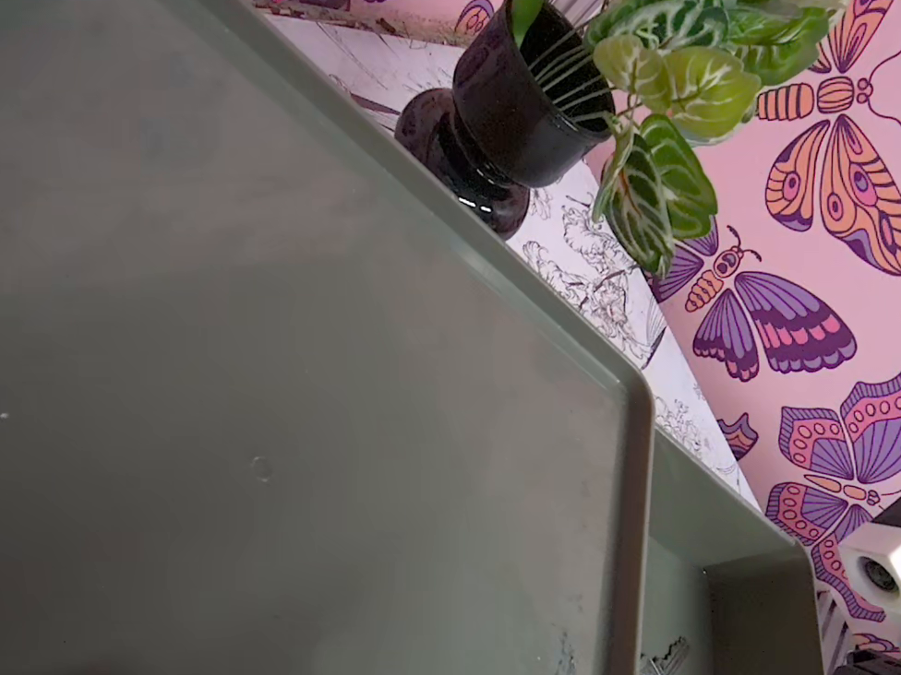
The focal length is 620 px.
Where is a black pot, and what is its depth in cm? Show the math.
Position in the image: (490, 134)
Opposite edges: (459, 59), (571, 164)
Apparent span = √((571 - 459)² + (164 - 59)²) = 154 px
Actual span ≈ 8.5 cm
Depth = focal length × actual span / apparent span = 620 × 8.5 / 154 = 34.2 cm
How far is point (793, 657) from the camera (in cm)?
29.0
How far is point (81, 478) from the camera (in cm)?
10.6
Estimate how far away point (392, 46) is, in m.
0.557
